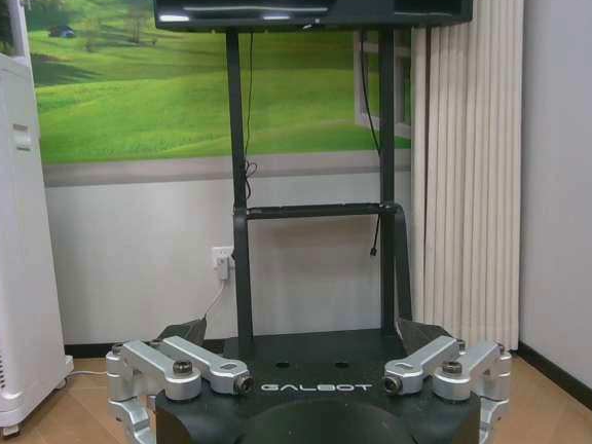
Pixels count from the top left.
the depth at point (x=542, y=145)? 1.344 meters.
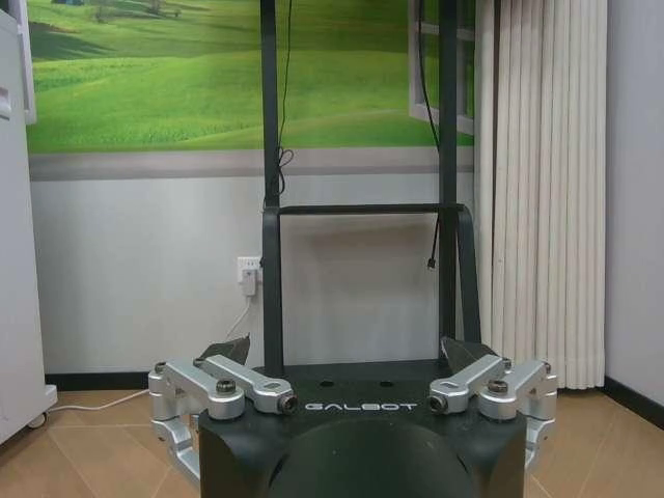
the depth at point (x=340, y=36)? 1.261 meters.
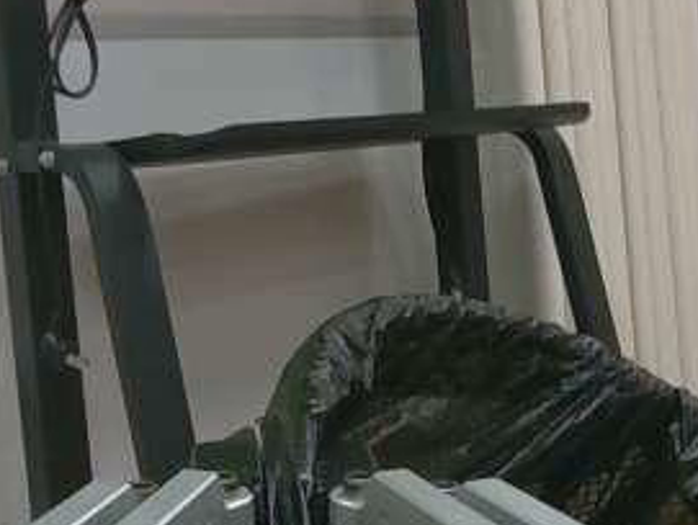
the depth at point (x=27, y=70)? 0.757 meters.
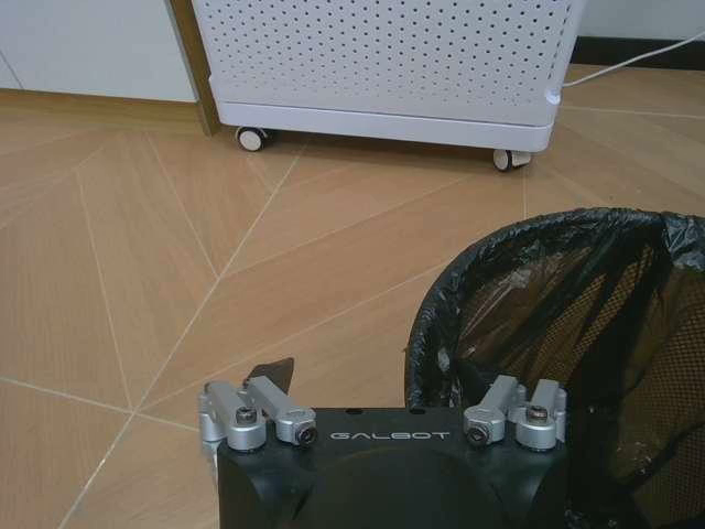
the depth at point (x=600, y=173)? 0.726 meters.
